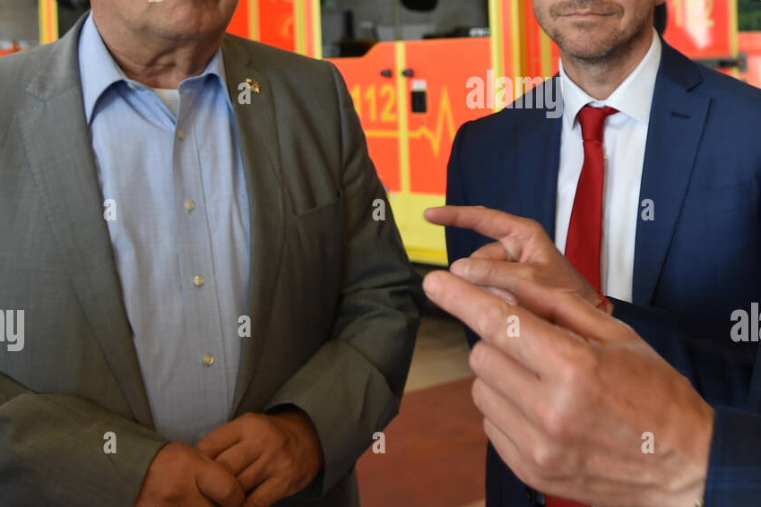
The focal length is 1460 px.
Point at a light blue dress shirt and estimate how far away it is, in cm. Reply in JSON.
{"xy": [176, 230], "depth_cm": 140.0}
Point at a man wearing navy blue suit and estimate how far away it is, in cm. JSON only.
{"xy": [657, 135], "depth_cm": 155.1}
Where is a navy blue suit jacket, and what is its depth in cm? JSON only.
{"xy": [694, 220], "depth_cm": 151.4}
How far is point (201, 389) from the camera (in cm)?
138.1
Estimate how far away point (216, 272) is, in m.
1.408
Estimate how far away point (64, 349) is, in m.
1.311
